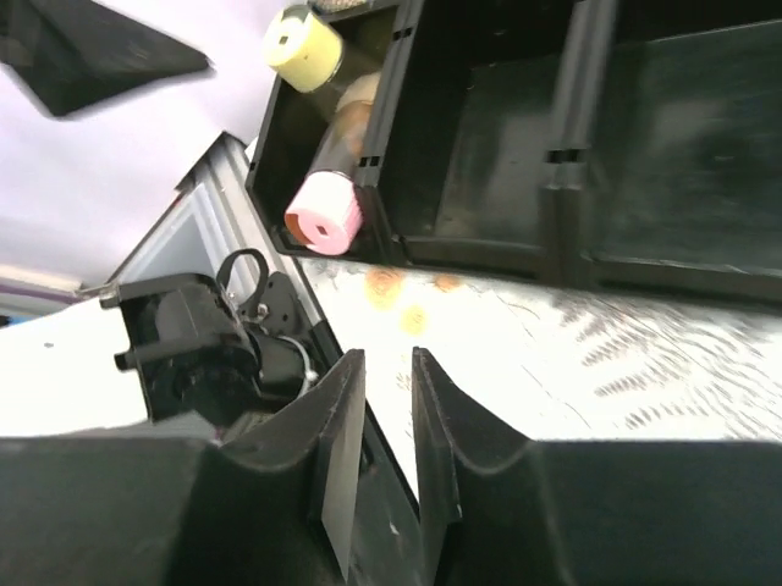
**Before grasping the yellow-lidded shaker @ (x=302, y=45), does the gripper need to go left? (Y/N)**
Y

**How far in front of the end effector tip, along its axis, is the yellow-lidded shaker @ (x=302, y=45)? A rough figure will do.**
25 cm

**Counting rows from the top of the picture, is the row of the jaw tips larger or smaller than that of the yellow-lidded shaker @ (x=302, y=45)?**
larger

